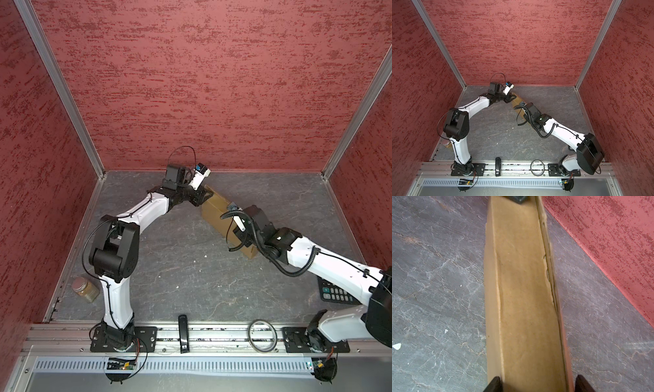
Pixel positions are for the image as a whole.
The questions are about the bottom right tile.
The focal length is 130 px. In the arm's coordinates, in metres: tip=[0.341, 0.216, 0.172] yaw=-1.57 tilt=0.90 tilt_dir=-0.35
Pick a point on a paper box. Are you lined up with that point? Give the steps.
Paper box: pixel (525, 296)
Where the gripper would land if lowered vertically: (534, 383)
Gap right in the image ≈ -0.011 m
Gap up in the image ≈ 0.060 m
Image right, in the arm's axes = (cos(yaw), sin(yaw)) = (cos(-1.57), sin(-1.57)) = (0.001, -1.000)
Image up, in the arm's axes = (-sin(yaw), cos(yaw)) = (1.000, 0.001)
Move = gap right × image right + gap up × image up = -0.011 × (0.001, -1.000) + 0.060 × (1.000, 0.001) = (0.060, 0.011) m
Goal = tip + move = (0.341, 0.216) + (0.060, 0.011) = (0.401, 0.227) m
Length of the move = √(0.060² + 0.011²) = 0.061 m
Lined up (within 0.02 m)? 0.061 ≥ 0.02, so no
